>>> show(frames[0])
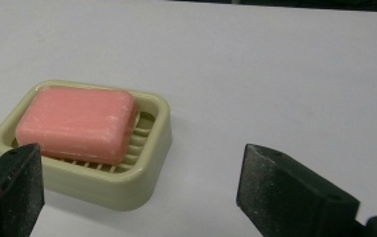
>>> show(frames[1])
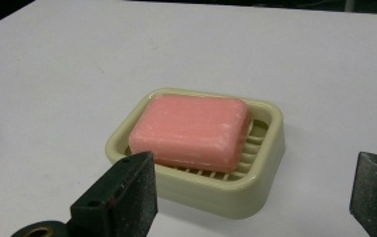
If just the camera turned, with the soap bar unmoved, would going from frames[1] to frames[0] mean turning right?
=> yes
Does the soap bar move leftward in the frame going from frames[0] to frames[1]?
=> no
